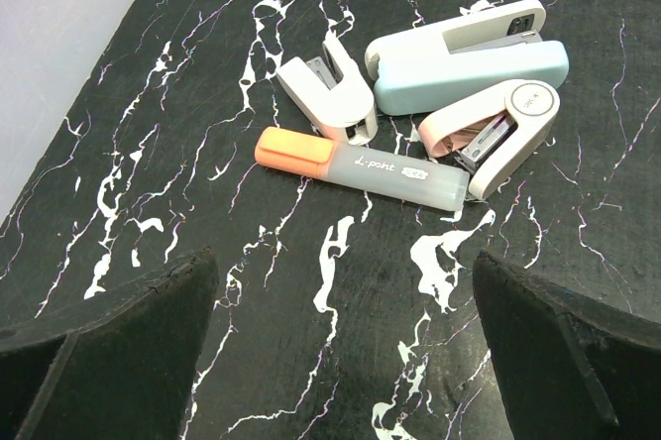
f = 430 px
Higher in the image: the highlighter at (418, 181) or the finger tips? the highlighter at (418, 181)
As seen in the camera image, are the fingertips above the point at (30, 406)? yes
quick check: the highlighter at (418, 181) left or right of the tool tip right
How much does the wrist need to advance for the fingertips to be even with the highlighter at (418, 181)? 6.8 centimetres
